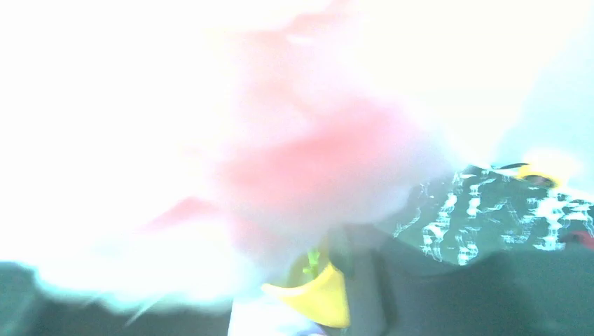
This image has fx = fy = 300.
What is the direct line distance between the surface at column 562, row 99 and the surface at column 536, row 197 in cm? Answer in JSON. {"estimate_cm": 17.6}
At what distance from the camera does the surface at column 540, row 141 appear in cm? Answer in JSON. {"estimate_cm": 41.0}
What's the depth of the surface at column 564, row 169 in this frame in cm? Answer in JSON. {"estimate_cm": 43.1}
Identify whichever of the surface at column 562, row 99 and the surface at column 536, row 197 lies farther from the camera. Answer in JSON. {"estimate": "surface at column 536, row 197"}
